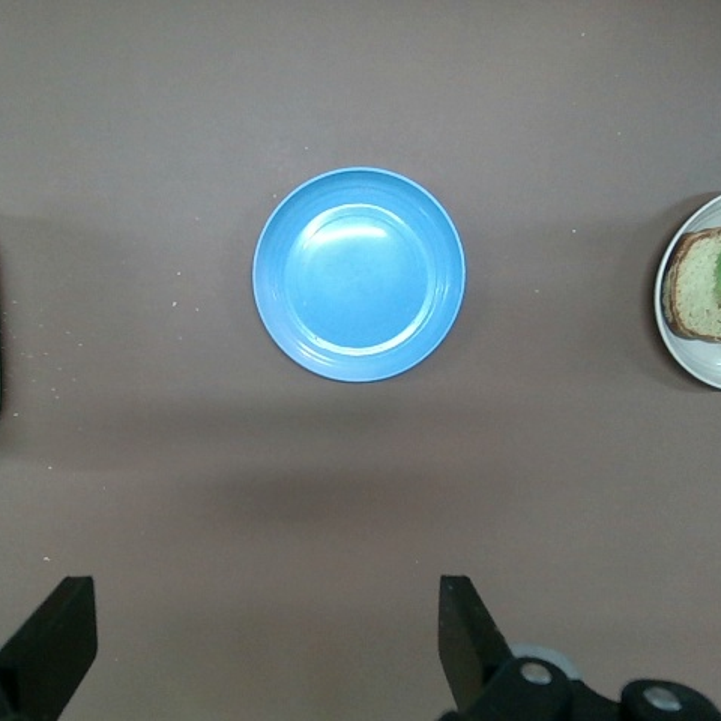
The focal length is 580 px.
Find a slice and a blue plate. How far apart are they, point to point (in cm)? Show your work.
Slice: at (697, 311), depth ≈ 55.6 cm
Blue plate: at (359, 259), depth ≈ 56.1 cm
Difference across the image ≈ 33.0 cm
Depth difference = 56.1 - 55.6 = 0.5 cm
Straight-line distance = √(difference across the image² + depth difference²) = √(33.0² + 0.5²) = 33.0 cm
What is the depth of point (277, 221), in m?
0.544
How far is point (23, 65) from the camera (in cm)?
53.8
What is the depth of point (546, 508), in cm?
60.9
